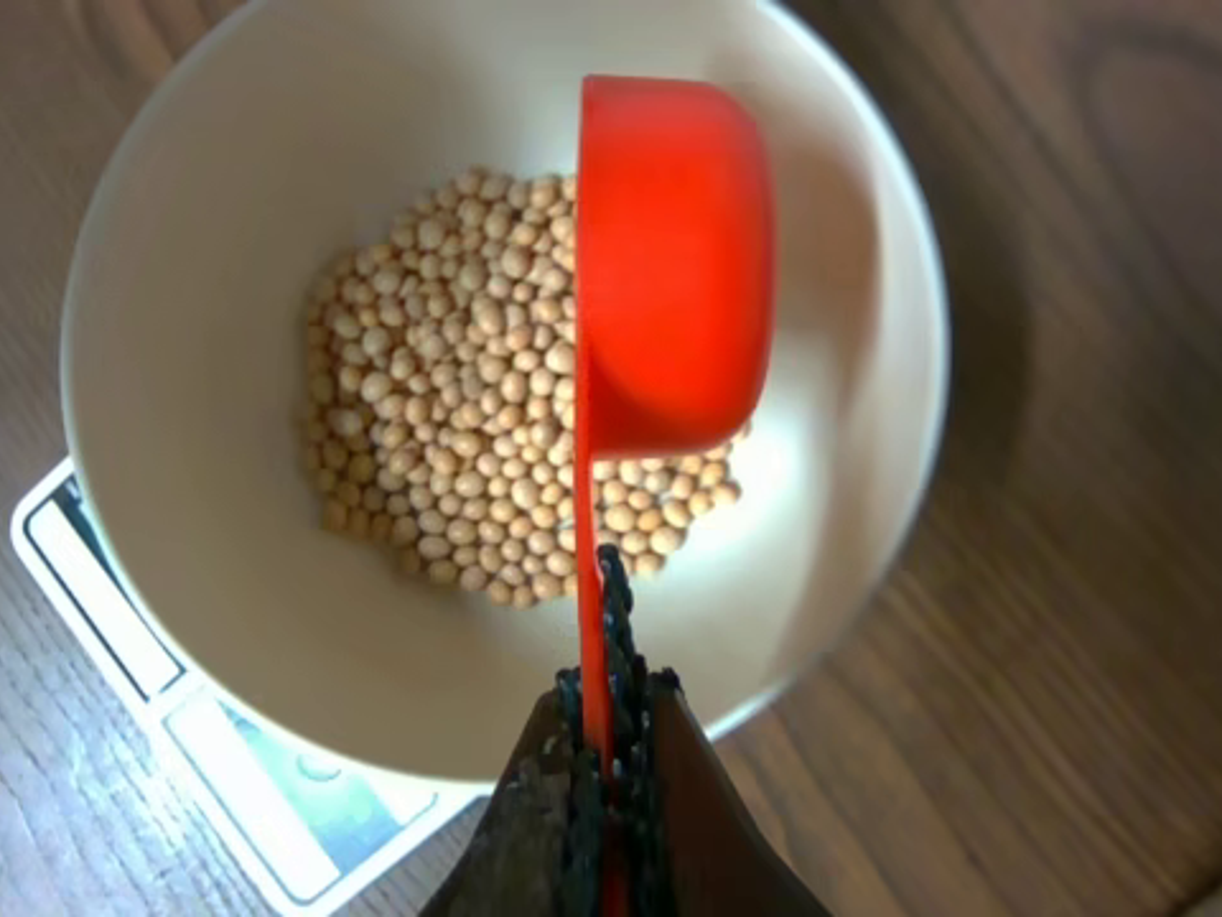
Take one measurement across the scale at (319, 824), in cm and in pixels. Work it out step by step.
Physical size ≈ 14.2 cm
Edge pixels: (21, 559), (392, 865)
Apparent size = √((392 − 21)² + (865 − 559)²) = 481 px
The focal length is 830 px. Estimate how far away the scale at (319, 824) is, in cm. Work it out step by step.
Distance = focal length × physical size / apparent size = 830 × 14.2 / 481 = 24.5 cm
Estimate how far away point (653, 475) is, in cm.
21.0
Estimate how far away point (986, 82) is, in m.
0.261
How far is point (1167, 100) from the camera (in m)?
0.258
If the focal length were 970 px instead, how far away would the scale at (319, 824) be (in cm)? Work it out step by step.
Distance = focal length × physical size / apparent size = 970 × 14.2 / 481 = 28.6 cm
